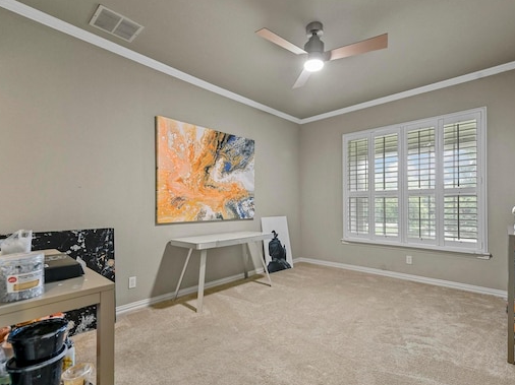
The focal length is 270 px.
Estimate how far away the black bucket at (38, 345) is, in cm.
85.3
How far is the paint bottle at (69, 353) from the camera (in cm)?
132.2
